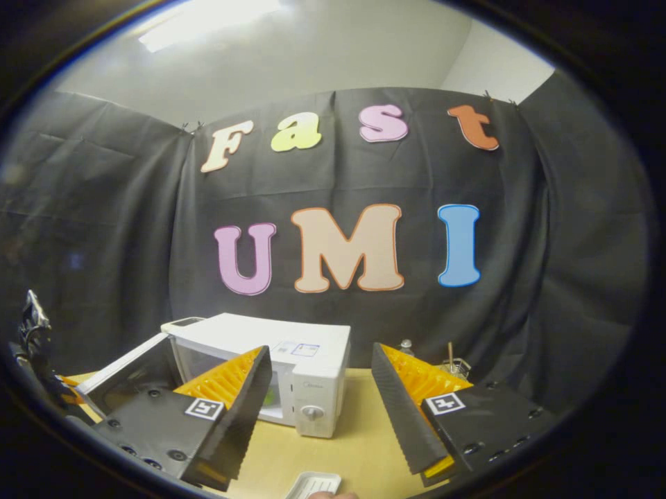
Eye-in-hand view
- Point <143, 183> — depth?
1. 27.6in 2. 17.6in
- 1
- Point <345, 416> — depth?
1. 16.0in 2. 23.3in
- 1
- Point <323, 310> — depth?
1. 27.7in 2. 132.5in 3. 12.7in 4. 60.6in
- 1
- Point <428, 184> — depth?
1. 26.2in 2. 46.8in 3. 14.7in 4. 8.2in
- 1
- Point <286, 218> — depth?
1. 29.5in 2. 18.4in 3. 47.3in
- 1
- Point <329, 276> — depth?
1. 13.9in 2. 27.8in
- 2
